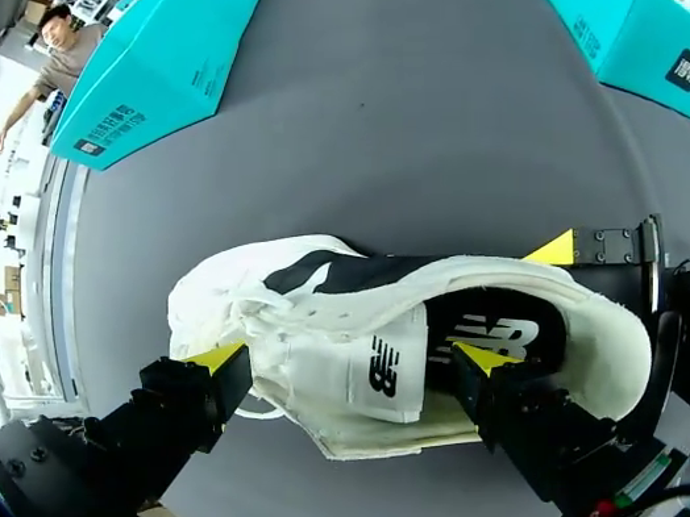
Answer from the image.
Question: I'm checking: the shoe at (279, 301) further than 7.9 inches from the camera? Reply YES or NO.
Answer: NO.

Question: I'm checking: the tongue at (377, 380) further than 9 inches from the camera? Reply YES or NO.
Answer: NO.

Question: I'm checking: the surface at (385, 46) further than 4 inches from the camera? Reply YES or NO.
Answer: YES.

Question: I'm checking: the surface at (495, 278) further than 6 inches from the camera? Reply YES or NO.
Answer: NO.

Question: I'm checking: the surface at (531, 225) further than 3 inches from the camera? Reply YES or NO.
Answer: YES.

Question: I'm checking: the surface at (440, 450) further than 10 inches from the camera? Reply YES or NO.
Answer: NO.

